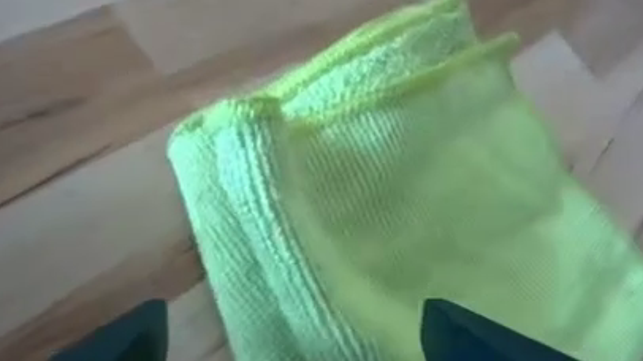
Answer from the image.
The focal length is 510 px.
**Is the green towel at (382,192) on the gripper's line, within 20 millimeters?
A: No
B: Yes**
A

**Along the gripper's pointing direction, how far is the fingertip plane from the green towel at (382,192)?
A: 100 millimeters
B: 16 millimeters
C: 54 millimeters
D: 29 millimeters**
C

